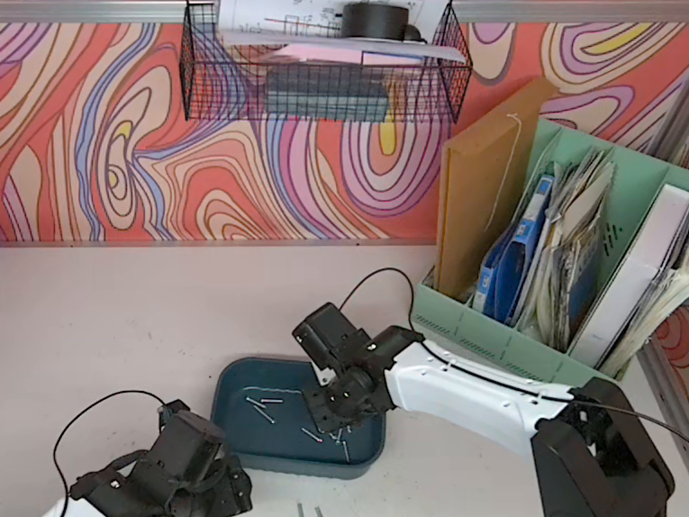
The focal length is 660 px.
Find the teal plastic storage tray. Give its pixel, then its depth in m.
(258, 408), 1.004 m
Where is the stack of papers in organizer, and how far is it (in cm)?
(557, 301), 95.6 cm
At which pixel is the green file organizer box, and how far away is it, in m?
(599, 251), 1.016 m
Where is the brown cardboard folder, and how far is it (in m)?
(485, 176), 0.981 m
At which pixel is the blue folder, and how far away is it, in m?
(502, 277), 1.008 m
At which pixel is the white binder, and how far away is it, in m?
(639, 271), 0.850 m
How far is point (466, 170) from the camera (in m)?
0.905
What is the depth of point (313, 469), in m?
0.937
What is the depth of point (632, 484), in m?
0.531
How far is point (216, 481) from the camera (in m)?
0.758
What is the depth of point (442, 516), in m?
0.906
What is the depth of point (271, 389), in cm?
101.7
